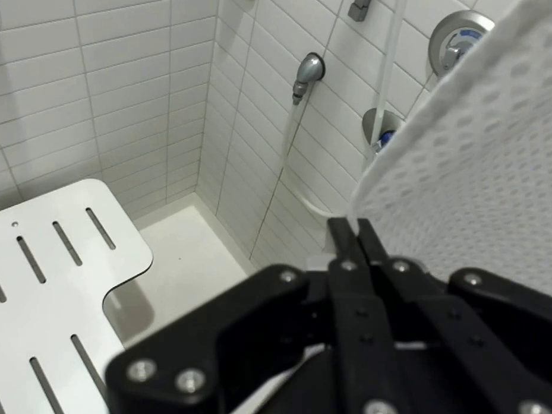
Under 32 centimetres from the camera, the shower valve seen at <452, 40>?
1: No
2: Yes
1
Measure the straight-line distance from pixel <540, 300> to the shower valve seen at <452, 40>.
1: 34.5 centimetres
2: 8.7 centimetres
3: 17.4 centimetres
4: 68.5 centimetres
4
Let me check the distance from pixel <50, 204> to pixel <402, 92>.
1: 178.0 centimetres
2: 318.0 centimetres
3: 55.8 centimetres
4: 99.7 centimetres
4
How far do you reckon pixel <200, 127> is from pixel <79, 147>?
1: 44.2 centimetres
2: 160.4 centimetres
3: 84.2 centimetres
1
